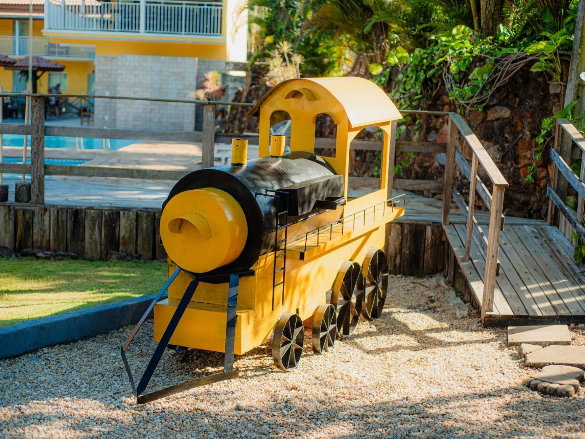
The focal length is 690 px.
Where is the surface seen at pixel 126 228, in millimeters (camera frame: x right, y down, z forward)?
(-1918, 98, 7946)

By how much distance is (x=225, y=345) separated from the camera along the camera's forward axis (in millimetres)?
4426

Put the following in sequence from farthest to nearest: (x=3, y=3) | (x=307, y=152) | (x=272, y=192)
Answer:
1. (x=3, y=3)
2. (x=307, y=152)
3. (x=272, y=192)

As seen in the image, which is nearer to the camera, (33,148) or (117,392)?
(117,392)

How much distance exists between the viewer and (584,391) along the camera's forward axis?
450 centimetres

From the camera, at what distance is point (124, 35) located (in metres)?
22.9

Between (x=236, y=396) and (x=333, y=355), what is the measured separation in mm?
1128

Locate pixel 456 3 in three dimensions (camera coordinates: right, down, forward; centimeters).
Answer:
(252, -331, 1055)

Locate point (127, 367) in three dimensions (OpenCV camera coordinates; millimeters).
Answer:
(-1041, 935, 4348)

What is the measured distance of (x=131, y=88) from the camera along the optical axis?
77.9 ft

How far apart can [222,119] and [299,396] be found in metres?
20.0

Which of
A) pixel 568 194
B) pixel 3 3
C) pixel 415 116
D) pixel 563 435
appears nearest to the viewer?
pixel 563 435

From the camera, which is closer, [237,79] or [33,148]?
[33,148]

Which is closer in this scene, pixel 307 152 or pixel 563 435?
pixel 563 435

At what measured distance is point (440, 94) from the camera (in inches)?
376

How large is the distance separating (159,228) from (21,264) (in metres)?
3.44

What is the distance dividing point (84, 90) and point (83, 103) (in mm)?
1507

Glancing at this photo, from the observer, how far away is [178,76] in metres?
23.9

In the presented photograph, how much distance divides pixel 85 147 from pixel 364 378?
16.7m

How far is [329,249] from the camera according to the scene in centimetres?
518

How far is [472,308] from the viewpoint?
656 cm

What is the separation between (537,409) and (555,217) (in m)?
3.92

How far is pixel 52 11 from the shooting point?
22.2 m
